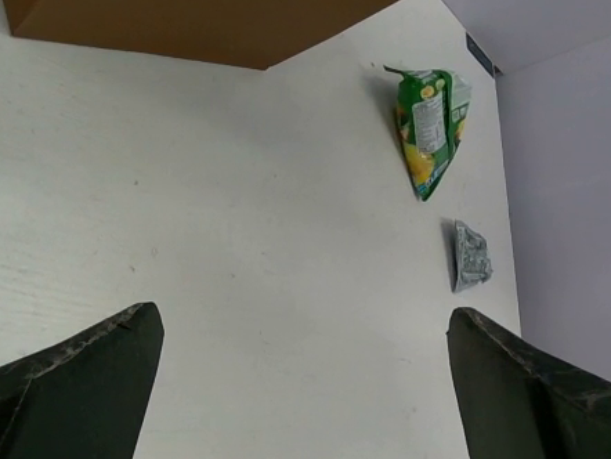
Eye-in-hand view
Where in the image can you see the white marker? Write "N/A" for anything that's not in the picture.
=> N/A
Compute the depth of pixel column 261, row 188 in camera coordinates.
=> Roughly 436 mm.
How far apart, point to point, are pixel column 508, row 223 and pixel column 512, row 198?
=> Estimated: 88 mm.
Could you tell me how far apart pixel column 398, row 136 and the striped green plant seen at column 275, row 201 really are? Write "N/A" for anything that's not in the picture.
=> N/A
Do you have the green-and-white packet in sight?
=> yes
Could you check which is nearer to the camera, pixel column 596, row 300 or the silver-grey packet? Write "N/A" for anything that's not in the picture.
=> The silver-grey packet is nearer the lens.
